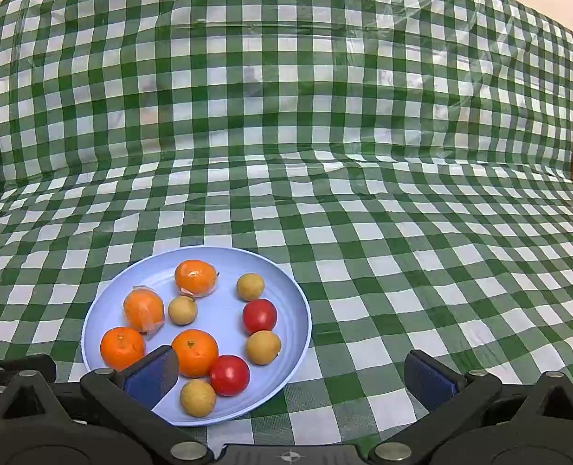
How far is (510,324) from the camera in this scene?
297 mm

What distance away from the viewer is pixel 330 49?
557mm

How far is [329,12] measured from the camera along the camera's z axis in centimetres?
53.2

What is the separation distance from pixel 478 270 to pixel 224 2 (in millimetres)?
570

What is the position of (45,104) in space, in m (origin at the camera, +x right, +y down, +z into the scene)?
(-0.434, -0.245, 0.486)

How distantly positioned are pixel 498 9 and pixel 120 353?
91.6 centimetres

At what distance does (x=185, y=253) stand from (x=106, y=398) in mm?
288

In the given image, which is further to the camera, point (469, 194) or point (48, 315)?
point (469, 194)

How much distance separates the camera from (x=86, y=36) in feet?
1.535

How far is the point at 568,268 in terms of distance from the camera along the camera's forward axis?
1.279ft

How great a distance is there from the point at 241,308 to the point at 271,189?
22.7 centimetres

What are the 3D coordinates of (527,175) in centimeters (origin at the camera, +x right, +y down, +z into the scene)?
(51.9, -13.9, 61.4)

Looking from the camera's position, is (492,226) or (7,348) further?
(492,226)

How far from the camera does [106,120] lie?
0.534 meters

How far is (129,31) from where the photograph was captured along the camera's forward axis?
1.575 feet

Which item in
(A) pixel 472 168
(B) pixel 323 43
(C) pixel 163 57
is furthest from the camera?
(A) pixel 472 168

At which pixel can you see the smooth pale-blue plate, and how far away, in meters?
(294,301), 0.302 meters

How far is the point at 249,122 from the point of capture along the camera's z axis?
58.9 centimetres
